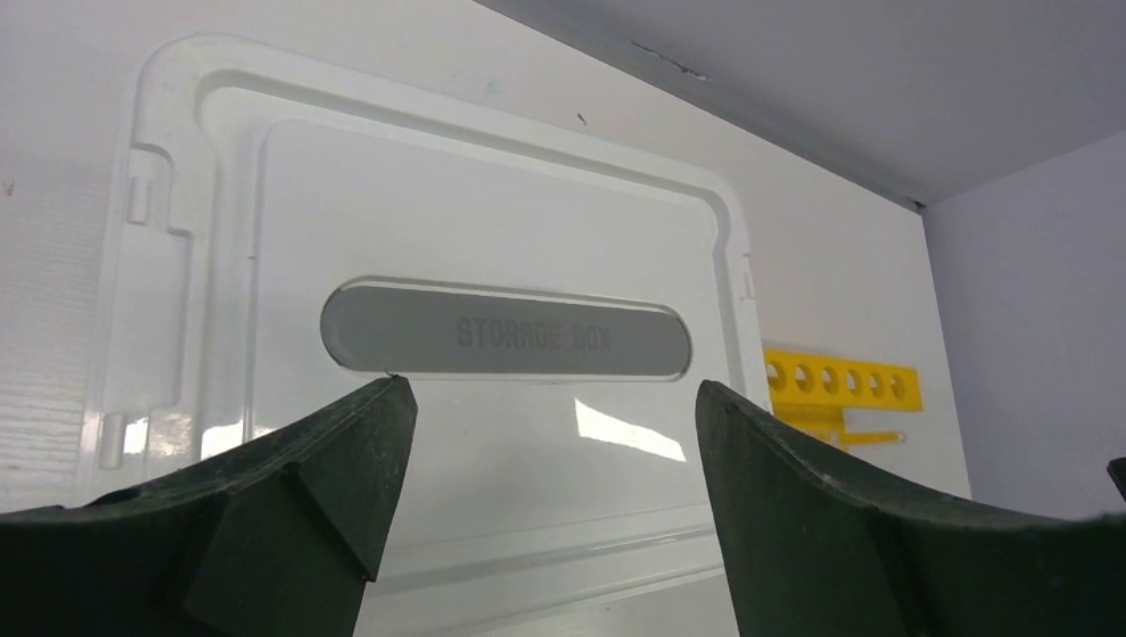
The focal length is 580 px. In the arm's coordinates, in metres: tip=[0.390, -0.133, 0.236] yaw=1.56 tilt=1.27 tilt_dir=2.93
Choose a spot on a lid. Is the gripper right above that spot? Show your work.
Lid: pixel (369, 228)
Where the gripper would land: (448, 425)
Error right in the picture ≈ -0.037 m
Error up in the picture ≈ 0.070 m
Picture right, in the arm's axes = (cos(yaw), sin(yaw)) = (cos(1.56), sin(1.56)) = (0.011, 1.000)
Picture up, in the arm's axes = (-sin(yaw), cos(yaw)) = (-1.000, 0.011)
Move = error right * picture right + error up * picture up = -0.037 * (0.011, 1.000) + 0.070 * (-1.000, 0.011) = (-0.070, -0.036) m
Goal = tip + move = (0.390, -0.133) + (-0.070, -0.036) = (0.320, -0.169) m
Distance to move = sqrt((-0.070)^2 + (-0.036)^2) = 0.079 m
Lined up (within 0.02 m)? 0.079 >= 0.02, so no
